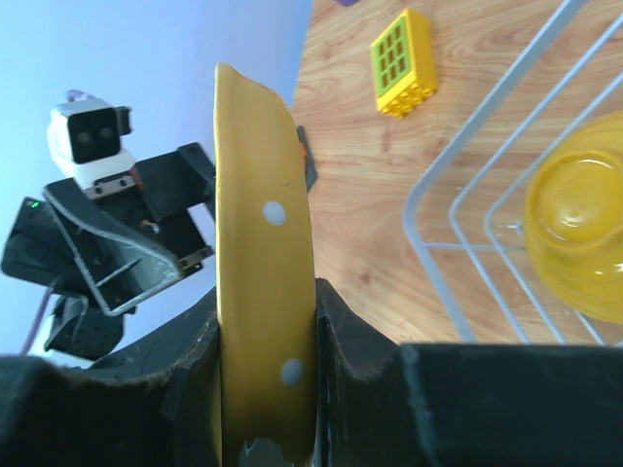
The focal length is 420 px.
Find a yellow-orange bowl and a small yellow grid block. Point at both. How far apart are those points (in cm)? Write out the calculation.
Yellow-orange bowl: at (618, 198), depth: about 20.2 cm
Small yellow grid block: at (400, 48), depth: about 45.6 cm
Gap in the image plane: about 19.0 cm
Depth gap = 45.6 - 20.2 = 25.4 cm
Distance = sqrt(gap in the image plane^2 + depth gap^2) = sqrt(19.0^2 + 25.4^2) = 31.7 cm
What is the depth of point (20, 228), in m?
0.340
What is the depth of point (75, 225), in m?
0.283
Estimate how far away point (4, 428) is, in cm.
3.3
